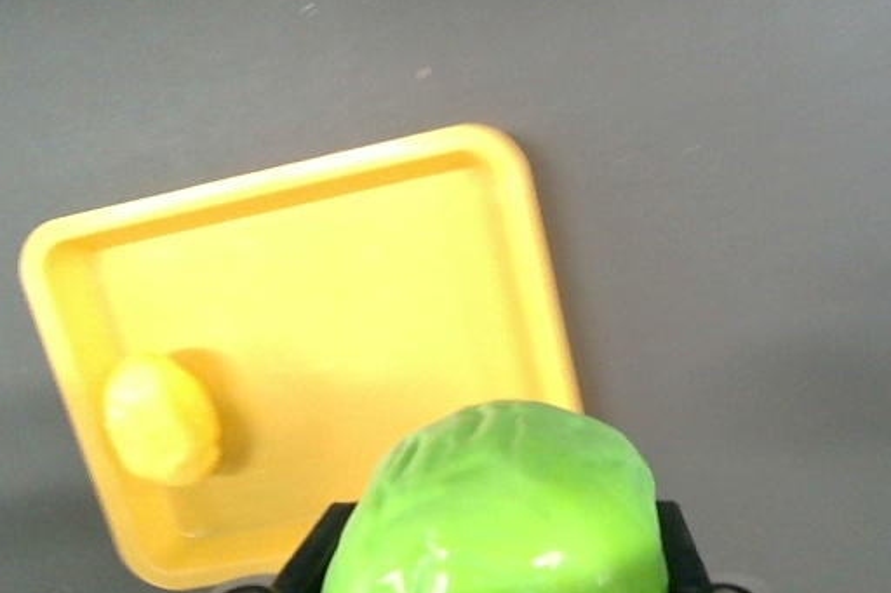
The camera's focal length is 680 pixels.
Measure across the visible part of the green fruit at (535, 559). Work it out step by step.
True span ≈ 6.3 cm
Edge pixels: (331, 559), (665, 559)
Span in the image = 665 - 331 = 334 px
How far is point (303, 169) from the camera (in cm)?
40.4
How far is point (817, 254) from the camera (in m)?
0.42
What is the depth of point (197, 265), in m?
0.43
